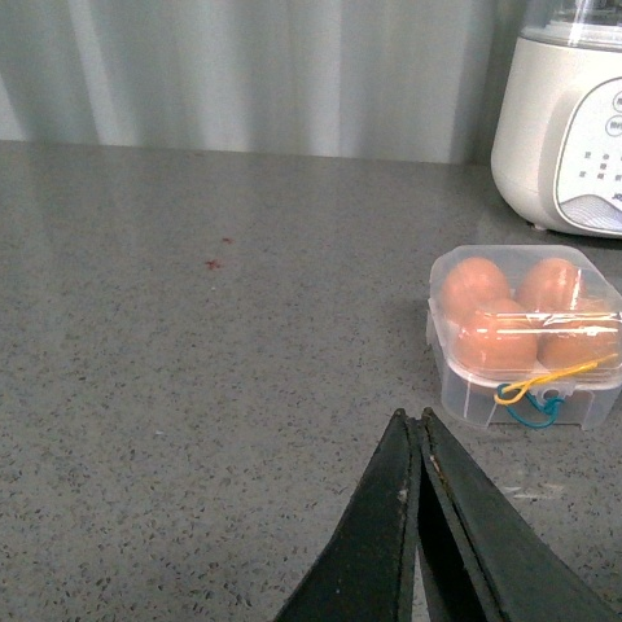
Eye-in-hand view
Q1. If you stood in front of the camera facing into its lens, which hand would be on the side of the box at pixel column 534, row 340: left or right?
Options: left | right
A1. left

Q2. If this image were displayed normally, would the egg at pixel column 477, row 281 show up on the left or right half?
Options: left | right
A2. right

